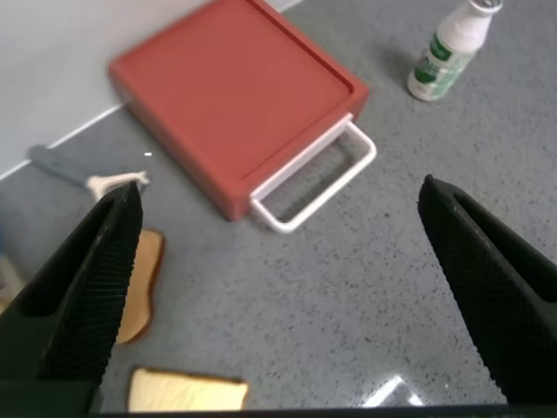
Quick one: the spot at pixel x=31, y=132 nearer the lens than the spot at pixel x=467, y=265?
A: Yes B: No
B
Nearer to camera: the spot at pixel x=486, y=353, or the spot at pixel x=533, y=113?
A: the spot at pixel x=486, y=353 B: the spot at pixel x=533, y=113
A
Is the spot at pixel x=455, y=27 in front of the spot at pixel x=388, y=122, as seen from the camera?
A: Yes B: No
A
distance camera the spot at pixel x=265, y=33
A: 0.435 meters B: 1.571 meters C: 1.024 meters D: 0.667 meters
A
